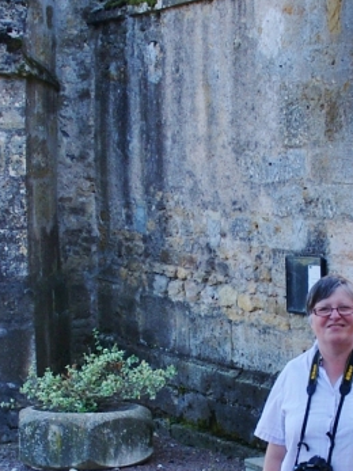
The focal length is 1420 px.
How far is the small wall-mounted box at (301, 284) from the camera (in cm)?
900.0
